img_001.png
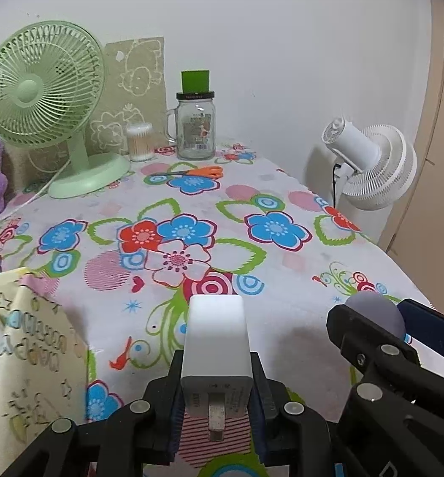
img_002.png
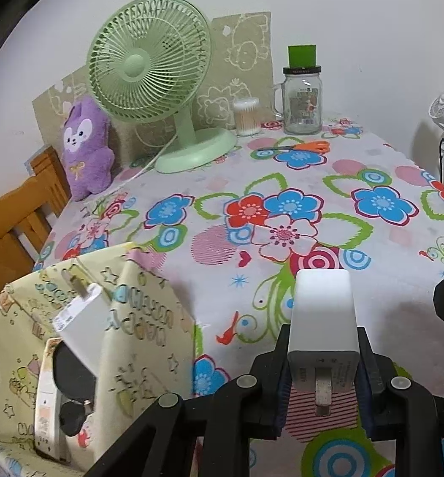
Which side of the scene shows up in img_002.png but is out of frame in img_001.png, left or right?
left

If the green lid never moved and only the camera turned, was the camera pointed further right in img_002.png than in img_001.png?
no

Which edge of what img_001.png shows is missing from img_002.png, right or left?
right

